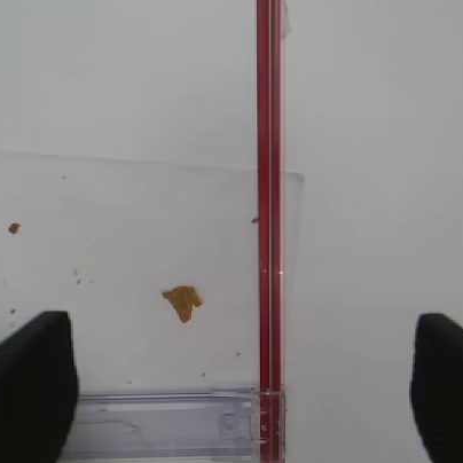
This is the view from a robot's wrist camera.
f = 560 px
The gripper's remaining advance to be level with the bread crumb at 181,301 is 13.3 centimetres.
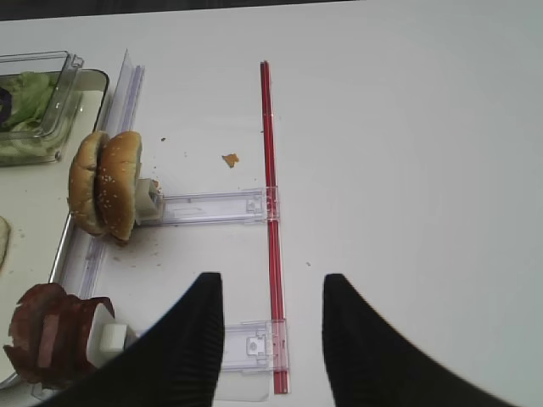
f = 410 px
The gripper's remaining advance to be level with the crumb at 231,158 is 32.8 centimetres.
